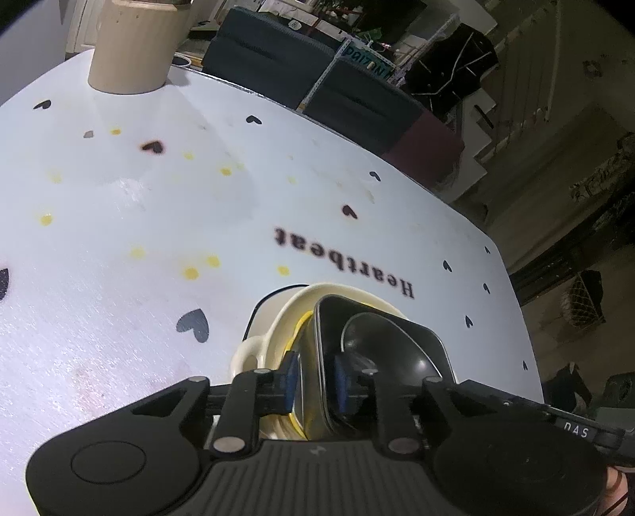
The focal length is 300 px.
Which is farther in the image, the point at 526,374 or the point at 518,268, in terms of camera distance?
the point at 518,268

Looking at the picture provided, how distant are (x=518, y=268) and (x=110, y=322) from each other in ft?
9.976

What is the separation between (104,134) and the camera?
261 millimetres

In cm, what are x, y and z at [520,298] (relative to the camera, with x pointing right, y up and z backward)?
(194.8, -7.9, -236.1)

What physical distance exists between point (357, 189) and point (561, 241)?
271.2cm

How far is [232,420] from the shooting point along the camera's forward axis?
6.7 centimetres

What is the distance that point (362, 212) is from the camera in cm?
45.5

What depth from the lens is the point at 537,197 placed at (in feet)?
7.371

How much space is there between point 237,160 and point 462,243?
0.527 meters

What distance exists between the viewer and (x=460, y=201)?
265.6 centimetres

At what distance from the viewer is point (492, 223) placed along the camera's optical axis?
272.9 centimetres

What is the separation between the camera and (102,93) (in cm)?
28.3

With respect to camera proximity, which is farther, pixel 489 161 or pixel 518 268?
pixel 518 268

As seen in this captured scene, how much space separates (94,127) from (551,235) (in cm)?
305.6

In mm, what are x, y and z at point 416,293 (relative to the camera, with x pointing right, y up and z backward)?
(148, -5, -426)

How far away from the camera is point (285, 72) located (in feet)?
2.376

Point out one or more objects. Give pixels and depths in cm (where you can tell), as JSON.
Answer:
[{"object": "dark square metal bowl", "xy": [381, 349], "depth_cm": 20.2}, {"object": "loop handle", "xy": [241, 355]}, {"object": "white table", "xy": [119, 238], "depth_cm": 22.8}, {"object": "beige cylindrical container", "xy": [135, 48]}]
